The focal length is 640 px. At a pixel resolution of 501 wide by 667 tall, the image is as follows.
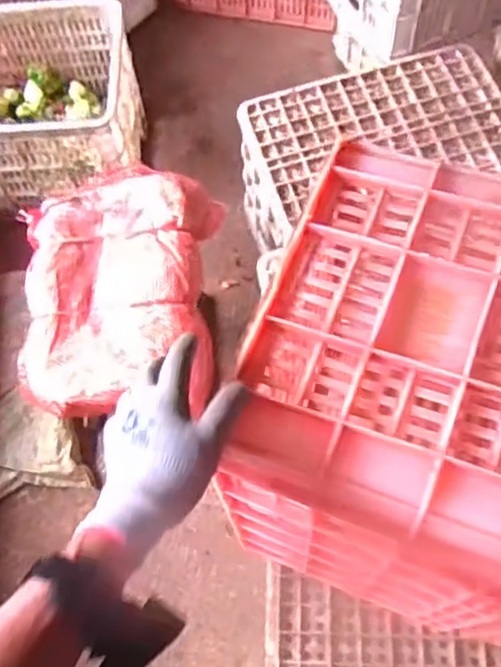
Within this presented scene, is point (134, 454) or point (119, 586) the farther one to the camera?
point (134, 454)

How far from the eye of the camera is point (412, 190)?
1.901ft

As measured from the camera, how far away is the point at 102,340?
106.6 cm

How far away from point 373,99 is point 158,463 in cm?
109.3

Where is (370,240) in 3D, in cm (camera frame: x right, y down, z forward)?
(10.3, -7.7, 56.5)

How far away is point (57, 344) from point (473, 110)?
35.23 inches

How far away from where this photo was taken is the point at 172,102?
1760mm

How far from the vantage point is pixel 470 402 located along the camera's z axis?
0.50 metres

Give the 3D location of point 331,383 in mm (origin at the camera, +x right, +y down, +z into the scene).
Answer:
(64, 41, 507)

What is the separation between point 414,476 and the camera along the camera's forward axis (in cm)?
46.3

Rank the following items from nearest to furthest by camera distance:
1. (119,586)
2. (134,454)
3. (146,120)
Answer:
(119,586), (134,454), (146,120)

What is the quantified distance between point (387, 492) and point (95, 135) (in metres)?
1.09

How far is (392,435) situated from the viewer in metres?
0.49

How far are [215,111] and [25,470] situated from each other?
1.03 m

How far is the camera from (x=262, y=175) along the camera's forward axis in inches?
50.97

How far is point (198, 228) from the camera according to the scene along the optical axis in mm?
1188

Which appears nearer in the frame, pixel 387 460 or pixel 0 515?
pixel 387 460

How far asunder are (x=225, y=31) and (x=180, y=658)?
1.70 m

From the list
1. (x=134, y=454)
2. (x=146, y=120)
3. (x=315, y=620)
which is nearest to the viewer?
(x=134, y=454)

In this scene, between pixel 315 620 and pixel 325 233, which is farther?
pixel 315 620

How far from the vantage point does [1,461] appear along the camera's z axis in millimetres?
1265

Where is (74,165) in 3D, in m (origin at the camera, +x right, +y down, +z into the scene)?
(-0.378, -0.353, 1.420)

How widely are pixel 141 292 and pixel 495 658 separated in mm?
787
